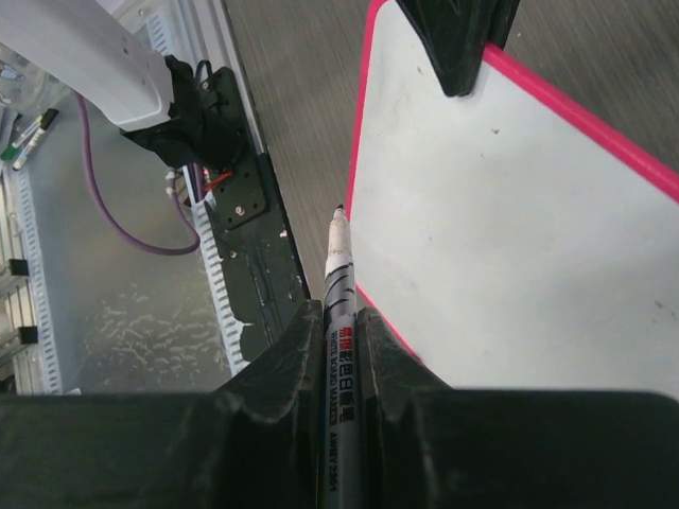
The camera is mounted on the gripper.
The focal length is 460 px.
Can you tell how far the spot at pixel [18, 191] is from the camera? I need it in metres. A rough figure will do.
It's roughly 0.81 m from the lens.
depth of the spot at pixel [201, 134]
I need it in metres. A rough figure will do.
Maybe 0.47 m.
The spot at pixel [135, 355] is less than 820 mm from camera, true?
Yes.
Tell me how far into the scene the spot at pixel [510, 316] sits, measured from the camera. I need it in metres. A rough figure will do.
Roughly 0.24 m.
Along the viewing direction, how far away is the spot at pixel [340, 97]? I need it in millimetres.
It's 498 mm away.
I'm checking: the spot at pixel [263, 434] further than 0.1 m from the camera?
No.
